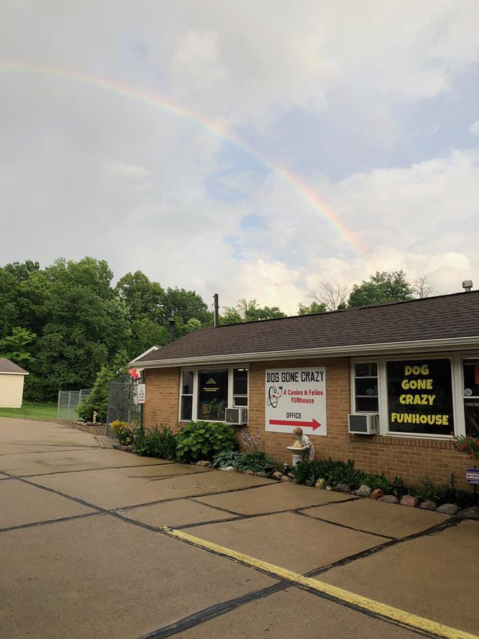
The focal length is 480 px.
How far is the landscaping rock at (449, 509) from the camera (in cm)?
703.5
